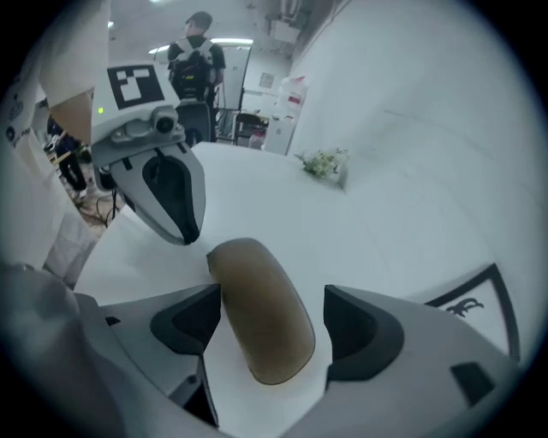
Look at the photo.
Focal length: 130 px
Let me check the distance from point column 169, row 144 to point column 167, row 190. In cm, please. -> 5.1
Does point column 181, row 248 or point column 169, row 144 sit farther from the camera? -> point column 181, row 248
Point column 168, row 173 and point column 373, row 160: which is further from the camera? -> point column 373, row 160
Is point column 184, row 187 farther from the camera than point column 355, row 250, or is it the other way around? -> point column 355, row 250
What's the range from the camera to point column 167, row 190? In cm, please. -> 11.8
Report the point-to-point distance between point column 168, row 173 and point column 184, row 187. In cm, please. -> 2.9
